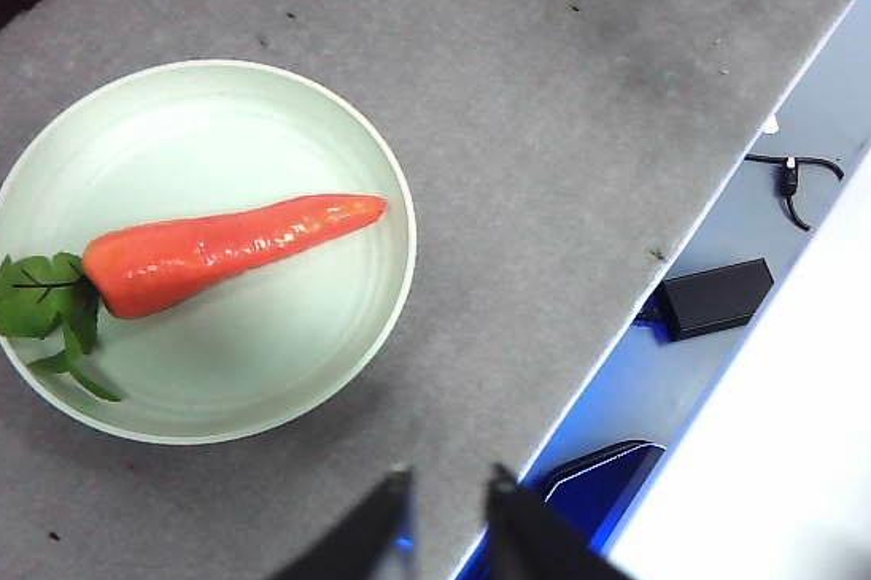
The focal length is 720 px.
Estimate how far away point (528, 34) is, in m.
0.416
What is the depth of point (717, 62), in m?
0.416
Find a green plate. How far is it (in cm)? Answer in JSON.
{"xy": [189, 139], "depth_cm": 37.7}
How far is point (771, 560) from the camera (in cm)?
32.2
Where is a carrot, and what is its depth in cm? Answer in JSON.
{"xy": [147, 266], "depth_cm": 32.3}
